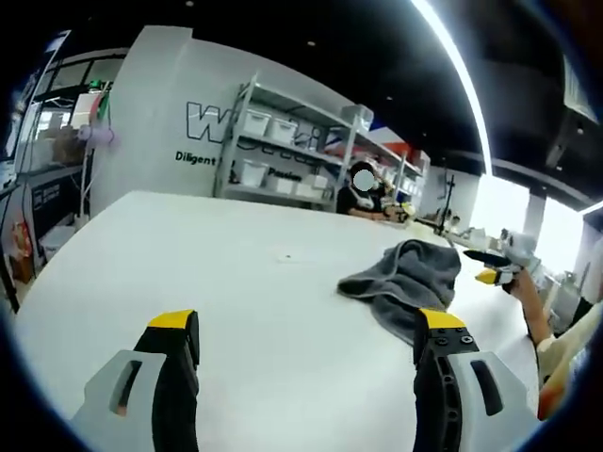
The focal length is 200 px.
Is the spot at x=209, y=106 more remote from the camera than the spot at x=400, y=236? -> yes
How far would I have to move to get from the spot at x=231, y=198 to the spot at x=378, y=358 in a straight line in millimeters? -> about 2570 millimeters
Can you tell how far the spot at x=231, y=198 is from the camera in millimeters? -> about 2474 millimeters
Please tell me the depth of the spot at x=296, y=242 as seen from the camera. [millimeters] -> about 537 millimeters
